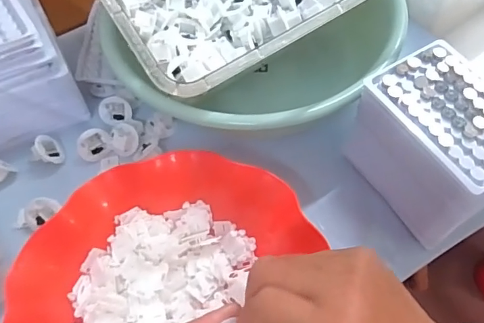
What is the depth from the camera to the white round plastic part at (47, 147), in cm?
45.0
